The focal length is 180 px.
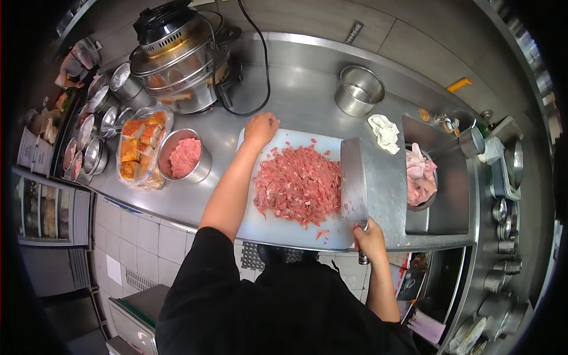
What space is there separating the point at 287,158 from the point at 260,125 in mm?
133

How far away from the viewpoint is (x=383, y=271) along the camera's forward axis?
0.34m

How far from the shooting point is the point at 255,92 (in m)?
0.62

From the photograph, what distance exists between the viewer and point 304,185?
0.52m

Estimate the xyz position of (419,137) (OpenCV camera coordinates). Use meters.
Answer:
(0.792, -0.258, 0.896)

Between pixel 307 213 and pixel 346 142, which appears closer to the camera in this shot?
pixel 346 142

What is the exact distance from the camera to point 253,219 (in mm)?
499

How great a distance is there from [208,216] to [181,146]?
11.68 inches

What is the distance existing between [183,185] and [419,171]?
3.652 ft

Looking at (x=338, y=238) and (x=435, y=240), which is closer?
(x=338, y=238)

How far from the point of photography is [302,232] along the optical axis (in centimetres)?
50.3

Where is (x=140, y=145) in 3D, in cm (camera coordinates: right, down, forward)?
(-50.6, -11.5, 44.7)

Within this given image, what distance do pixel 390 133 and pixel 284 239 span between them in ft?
1.73

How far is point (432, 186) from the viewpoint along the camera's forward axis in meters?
0.87

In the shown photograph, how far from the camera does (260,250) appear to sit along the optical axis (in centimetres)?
130.8

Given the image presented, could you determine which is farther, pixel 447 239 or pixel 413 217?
pixel 413 217

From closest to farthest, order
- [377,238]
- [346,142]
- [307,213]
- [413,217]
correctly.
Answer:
1. [377,238]
2. [346,142]
3. [307,213]
4. [413,217]

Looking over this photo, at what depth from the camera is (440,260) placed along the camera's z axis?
1.15 m

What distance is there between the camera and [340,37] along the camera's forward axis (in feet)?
1.61

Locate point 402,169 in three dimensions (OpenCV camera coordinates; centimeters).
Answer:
(43.5, -4.1, 61.3)

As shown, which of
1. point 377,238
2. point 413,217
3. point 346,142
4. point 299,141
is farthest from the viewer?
point 413,217

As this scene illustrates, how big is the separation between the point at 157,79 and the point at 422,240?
3.529ft

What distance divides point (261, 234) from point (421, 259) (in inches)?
53.74
